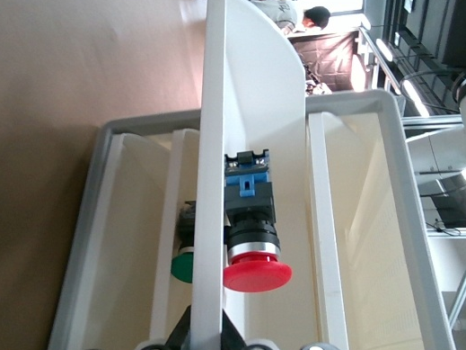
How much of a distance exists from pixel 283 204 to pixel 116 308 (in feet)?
0.626

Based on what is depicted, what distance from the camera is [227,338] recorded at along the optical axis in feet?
0.413

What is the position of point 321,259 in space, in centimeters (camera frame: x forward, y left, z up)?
(25.4, -6.6, -6.2)

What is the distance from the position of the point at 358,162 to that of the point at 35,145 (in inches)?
11.61

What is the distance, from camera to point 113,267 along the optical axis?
329 millimetres

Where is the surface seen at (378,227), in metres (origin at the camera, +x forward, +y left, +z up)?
(0.318, -0.133, -0.048)

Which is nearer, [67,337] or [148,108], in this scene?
[67,337]

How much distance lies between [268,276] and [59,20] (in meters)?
0.287

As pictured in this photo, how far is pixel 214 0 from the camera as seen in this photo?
23.2cm

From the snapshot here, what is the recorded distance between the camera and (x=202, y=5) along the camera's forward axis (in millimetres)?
821

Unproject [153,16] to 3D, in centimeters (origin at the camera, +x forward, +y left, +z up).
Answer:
(52.6, 11.8, 23.4)

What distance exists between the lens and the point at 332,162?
1.148 ft

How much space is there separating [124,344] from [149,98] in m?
0.319

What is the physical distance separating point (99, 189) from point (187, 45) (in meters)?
0.441

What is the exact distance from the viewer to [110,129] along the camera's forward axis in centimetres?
36.4

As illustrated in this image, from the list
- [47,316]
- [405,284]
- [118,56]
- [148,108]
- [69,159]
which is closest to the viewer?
[405,284]

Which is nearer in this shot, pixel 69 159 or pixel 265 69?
pixel 265 69

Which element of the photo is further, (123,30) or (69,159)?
(123,30)

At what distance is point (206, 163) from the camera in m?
0.184

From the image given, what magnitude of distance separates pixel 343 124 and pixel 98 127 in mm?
247

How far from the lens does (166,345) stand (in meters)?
0.120

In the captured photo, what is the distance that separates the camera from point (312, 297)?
1.015 feet

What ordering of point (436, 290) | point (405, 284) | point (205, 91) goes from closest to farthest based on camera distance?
point (205, 91)
point (436, 290)
point (405, 284)
